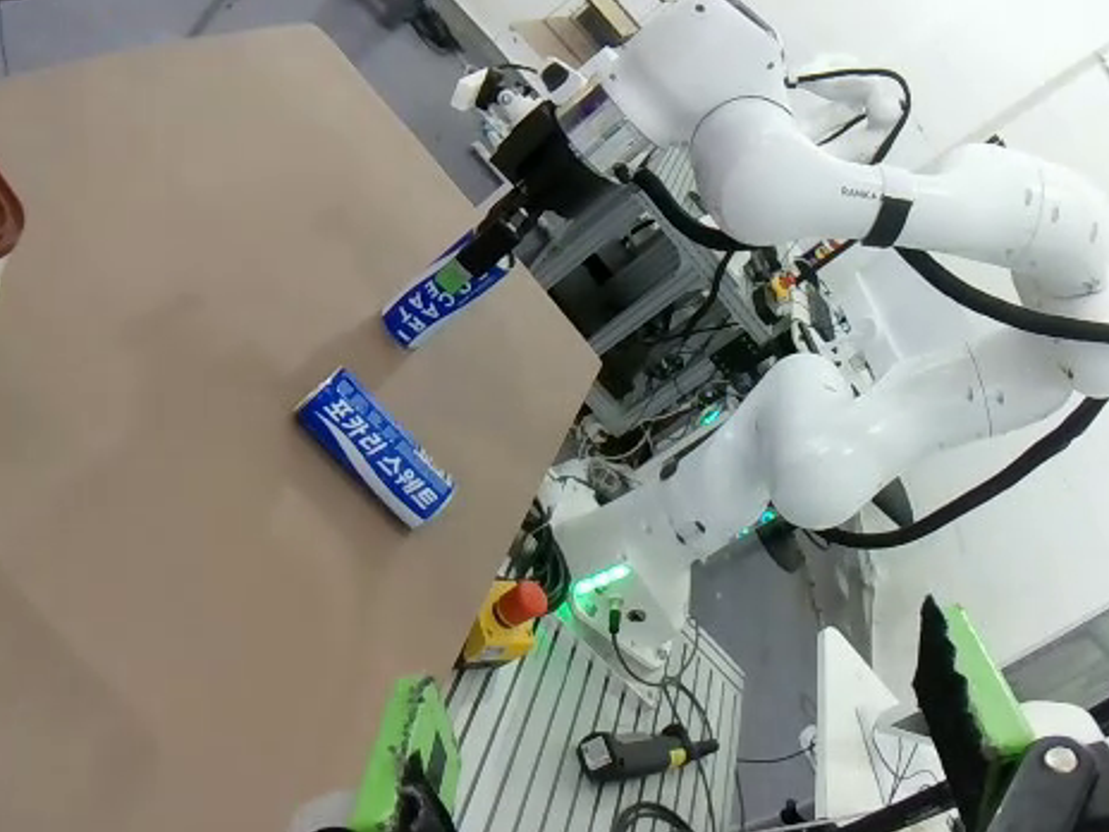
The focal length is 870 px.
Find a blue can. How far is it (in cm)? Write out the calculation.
Location: (340, 412)
Edge pixels: (315, 389), (438, 513)
Apparent size = √((438 − 315)² + (513 − 389)²) = 175 px
Physical size ≈ 13.3 cm
Distance from the camera = focal length × physical size / apparent size = 870 × 13.3 / 175 = 66.1 cm
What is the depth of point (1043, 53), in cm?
350.4
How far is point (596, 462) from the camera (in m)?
2.650
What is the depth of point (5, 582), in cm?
37.7
